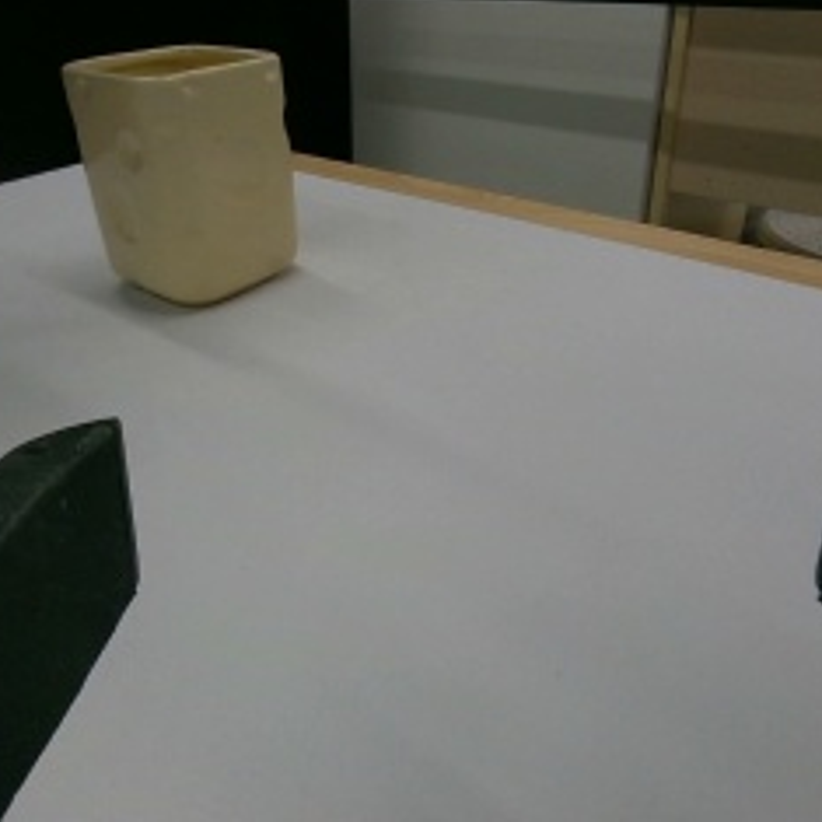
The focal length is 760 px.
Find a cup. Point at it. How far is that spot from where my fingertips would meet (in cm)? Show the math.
Where the fingertips would meet: pixel (467, 460), depth ≈ 11.2 cm
Cup: pixel (176, 106), depth ≈ 32.7 cm
Forward = object depth - fingertip depth = 32.7 - 11.2 = 21.5 cm
Right of the fingertips ≈ -10.8 cm
Down from the fingertips ≈ -13.7 cm
Distance = sqrt(forward^2 + right^2 + down^2) = sqrt(21.5^2 + (-10.8)^2 + (-13.7)^2) = 27.7 cm
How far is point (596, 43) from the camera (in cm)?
140.3
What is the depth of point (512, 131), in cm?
159.6
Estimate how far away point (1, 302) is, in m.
0.397
